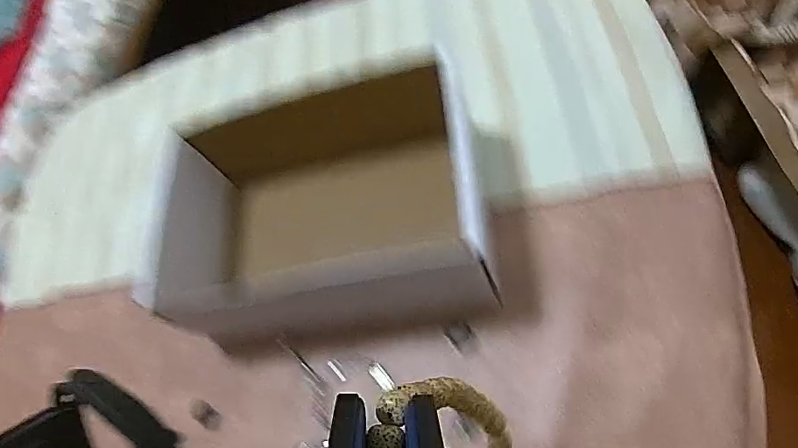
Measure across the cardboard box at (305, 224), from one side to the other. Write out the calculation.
True span: about 14.1 cm
Edge pixels: (283, 101), (324, 330)
Span in the image = sqrt((324 - 283)^2 + (330 - 101)^2) = 233 px
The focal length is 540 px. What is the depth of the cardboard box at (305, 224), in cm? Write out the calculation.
Distance = focal length * true span / span in the image = 540 * 14.1 / 233 = 32.7 cm
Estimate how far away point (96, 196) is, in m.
0.43
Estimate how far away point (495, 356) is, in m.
0.27
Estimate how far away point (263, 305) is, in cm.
28.6
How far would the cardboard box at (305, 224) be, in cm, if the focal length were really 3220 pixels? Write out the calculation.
Distance = focal length * true span / span in the image = 3220 * 14.1 / 233 = 194.9 cm
